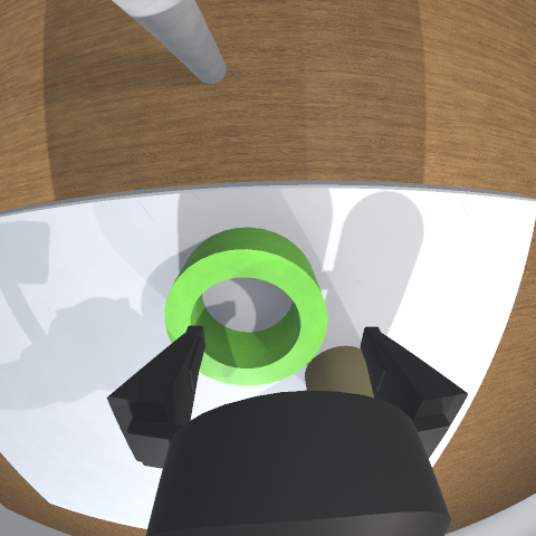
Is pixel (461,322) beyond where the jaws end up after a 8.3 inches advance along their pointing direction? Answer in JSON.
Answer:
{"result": false}
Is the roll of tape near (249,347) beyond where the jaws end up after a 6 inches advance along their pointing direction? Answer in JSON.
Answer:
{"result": false}
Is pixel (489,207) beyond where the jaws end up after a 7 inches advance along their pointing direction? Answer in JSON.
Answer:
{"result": false}
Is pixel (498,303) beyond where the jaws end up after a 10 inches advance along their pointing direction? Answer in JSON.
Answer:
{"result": false}
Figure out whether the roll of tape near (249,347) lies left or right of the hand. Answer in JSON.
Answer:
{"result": "left"}
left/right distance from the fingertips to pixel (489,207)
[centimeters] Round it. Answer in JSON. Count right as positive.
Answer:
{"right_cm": 19}
